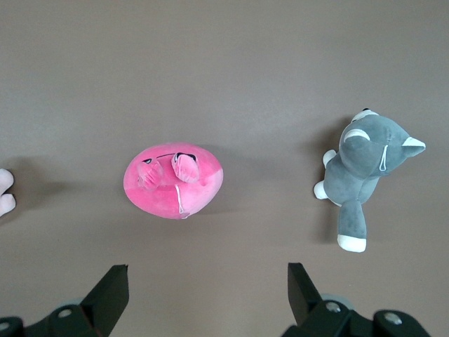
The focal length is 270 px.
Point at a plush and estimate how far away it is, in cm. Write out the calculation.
Position in the image: (172, 179)
Endpoints: (130, 162), (214, 195)
Apparent span = √((214 − 130)² + (195 − 162)²) = 90 px
Physical span ≈ 15.6 cm
Depth = focal length × physical span ÷ apparent span = 270 × 15.6 ÷ 90 = 46.8 cm
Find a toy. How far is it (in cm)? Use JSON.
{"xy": [7, 179], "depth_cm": 57.7}
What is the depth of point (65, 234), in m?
0.612
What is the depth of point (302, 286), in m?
0.122
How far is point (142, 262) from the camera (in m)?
0.621
